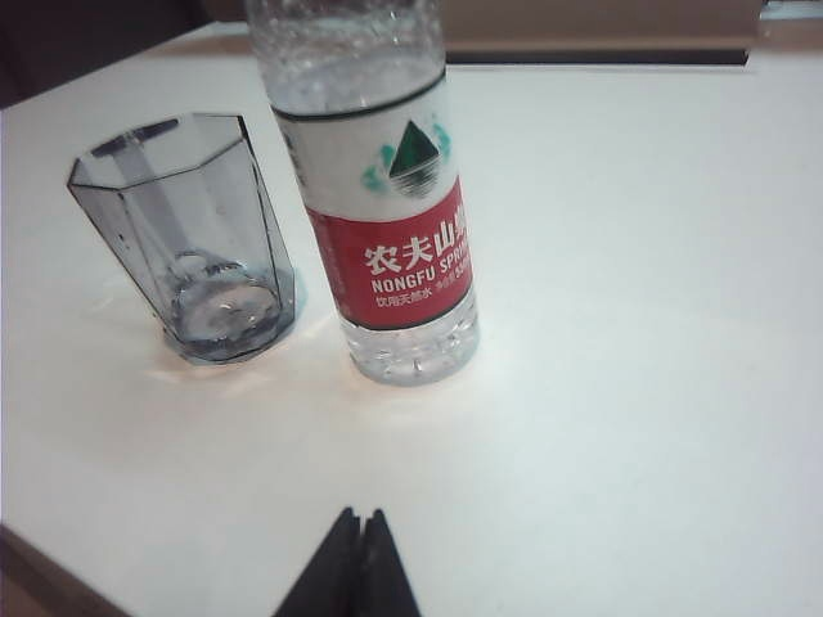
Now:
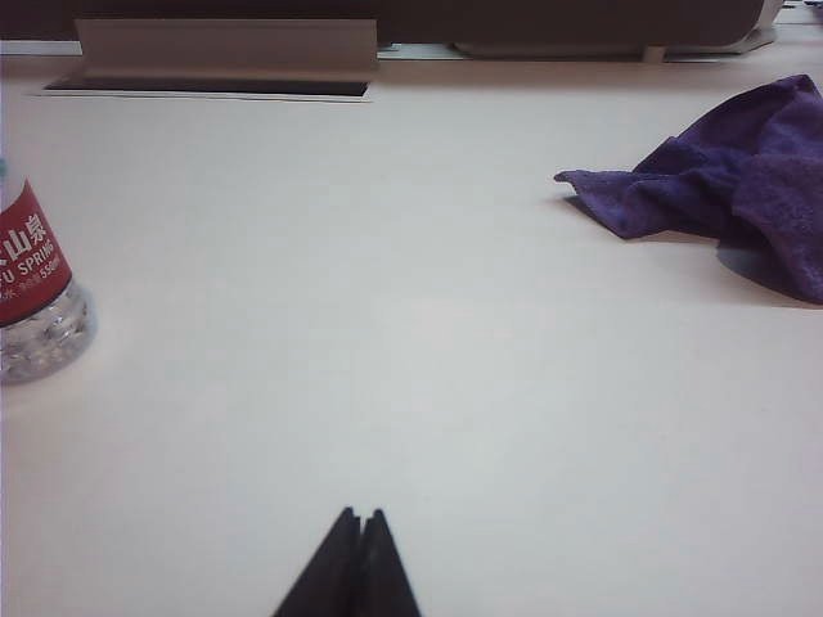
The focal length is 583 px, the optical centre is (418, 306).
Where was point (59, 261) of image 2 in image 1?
[468, 262]
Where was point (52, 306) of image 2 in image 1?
[455, 310]
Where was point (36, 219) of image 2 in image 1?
[461, 209]
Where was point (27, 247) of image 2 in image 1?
[451, 242]
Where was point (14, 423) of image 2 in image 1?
[407, 434]
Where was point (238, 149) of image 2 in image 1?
[599, 129]
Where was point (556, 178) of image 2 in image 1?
out of view
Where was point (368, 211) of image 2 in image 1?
[796, 215]
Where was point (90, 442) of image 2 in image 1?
[494, 480]
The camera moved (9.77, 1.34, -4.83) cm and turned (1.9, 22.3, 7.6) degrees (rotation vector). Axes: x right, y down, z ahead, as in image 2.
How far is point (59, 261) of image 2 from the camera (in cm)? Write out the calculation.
In image 1: (468, 262)
Lens distortion: small
Without the rotation = (468, 262) rotated by (-1.9, -22.3, -7.6) degrees = (231, 289)
Shift in x = 231 - 59 = 172 px
Pixels from centre = 231 - 418 = -187 px
Depth = (focal length · move right - pixels from centre · move ahead) / shift = (583 · 9.77 - (-187) · (-4.83)) / 172 = (5695.91 - 903.21) / 172 = 4792.7 / 172 = 27.9 cm
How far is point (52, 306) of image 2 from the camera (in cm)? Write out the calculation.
In image 1: (455, 310)
Lens distortion: small
Without the rotation = (455, 310) rotated by (-1.9, -22.3, -7.6) degrees = (223, 341)
Shift in x = 223 - 52 = 171 px
Pixels from centre = 223 - 418 = -195 px
Depth = (focal length · move right - pixels from centre · move ahead) / shift = (583 · 9.77 - (-195) · (-4.83)) / 171 = (5695.91 - 941.85) / 171 = 4754.06 / 171 = 27.8 cm
